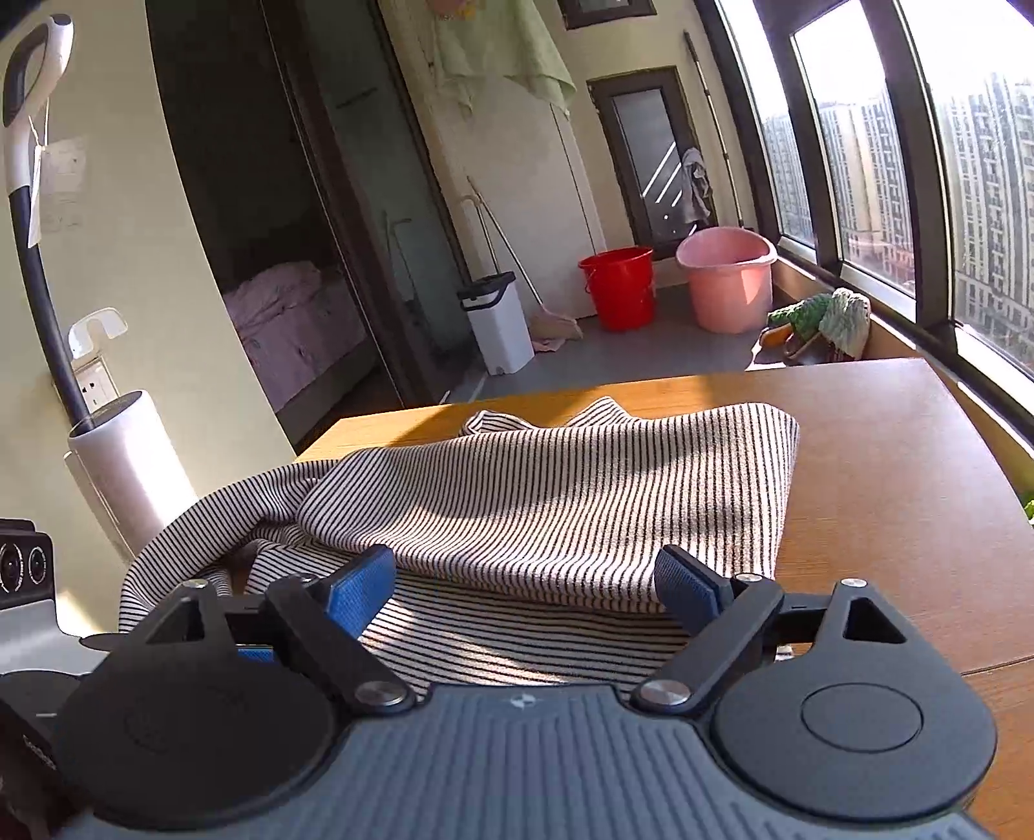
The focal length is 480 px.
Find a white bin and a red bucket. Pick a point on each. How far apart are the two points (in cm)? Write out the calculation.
White bin: pixel (493, 310), depth ≈ 184.6 cm
Red bucket: pixel (619, 278), depth ≈ 194.2 cm
Offset across the image ≈ 55.2 cm
Depth offset = 194.2 − 184.6 = 9.6 cm
Distance = √(offset across the image² + depth offset²) = √(55.2² + 9.6²) = 56.0 cm
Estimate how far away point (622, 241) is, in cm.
218.3
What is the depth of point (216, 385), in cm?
73.3
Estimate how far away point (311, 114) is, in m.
1.216
